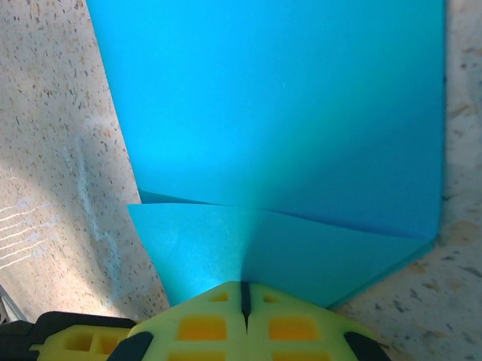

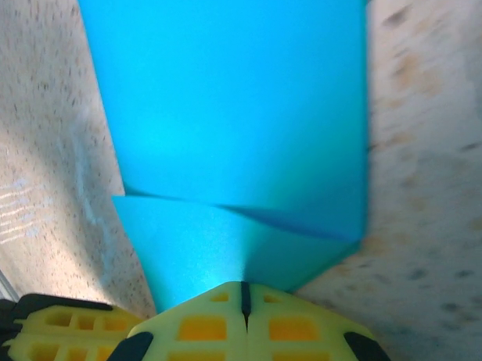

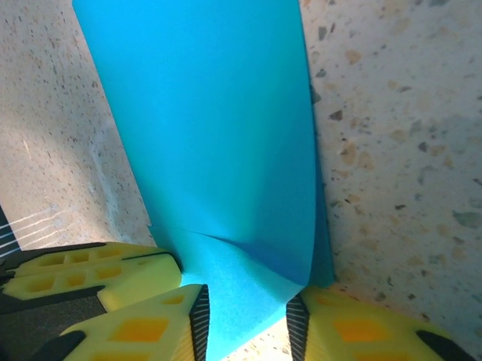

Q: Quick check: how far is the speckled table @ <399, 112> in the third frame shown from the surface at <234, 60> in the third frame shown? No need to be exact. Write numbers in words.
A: four centimetres
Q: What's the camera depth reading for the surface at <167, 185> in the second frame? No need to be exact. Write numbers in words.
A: eleven centimetres
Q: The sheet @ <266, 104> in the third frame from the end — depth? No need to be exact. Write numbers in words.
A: seven centimetres
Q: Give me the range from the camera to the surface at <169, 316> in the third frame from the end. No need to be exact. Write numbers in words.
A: seven centimetres
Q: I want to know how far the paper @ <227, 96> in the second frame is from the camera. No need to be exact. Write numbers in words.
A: eight centimetres
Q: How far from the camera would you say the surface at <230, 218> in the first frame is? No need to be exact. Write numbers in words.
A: nine centimetres
